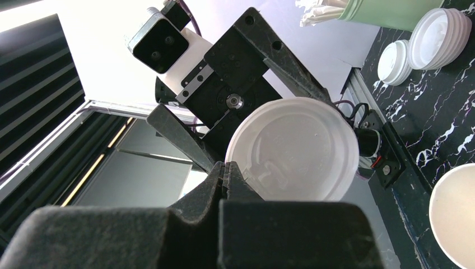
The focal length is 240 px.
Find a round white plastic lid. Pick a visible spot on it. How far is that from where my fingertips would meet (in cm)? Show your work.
Where the fingertips would meet: at (225, 165), depth: about 14.9 cm
Round white plastic lid: at (292, 149), depth: about 16.4 cm
Forward = object depth - fingertip depth = 16.4 - 14.9 = 1.5 cm
Right of the fingertips: about 4.5 cm
Down from the fingertips: about -0.9 cm
Straight-line distance = sqrt(forward^2 + right^2 + down^2) = sqrt(1.5^2 + 4.5^2 + (-0.9)^2) = 4.8 cm
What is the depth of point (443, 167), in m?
0.360
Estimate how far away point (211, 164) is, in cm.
19.2
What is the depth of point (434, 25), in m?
0.376
